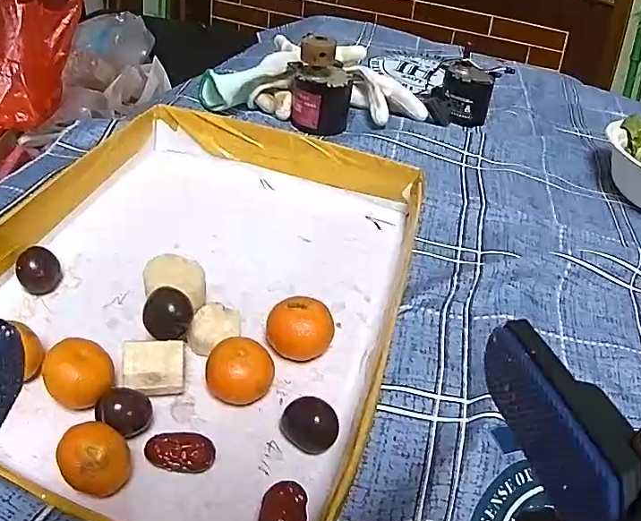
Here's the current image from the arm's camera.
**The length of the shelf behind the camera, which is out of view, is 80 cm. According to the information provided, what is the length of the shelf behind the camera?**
The shelf behind the camera is stated to be 80 cm long.

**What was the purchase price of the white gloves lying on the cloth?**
The price of the gloves cannot be determined from the photo.

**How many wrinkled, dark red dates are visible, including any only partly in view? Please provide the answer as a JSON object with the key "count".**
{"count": 2}

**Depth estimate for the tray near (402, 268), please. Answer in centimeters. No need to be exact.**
Looking through the camera, the tray near (402, 268) is about 36 centimeters away.

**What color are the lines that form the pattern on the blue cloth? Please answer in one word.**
White

